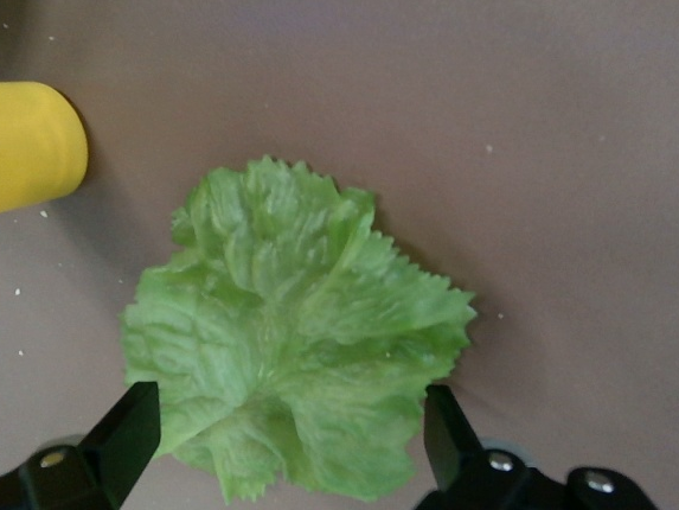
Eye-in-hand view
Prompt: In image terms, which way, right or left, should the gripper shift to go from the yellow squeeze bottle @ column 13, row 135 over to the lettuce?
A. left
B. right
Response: B.

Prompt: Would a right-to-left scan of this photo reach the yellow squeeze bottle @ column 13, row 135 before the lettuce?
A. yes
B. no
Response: B.

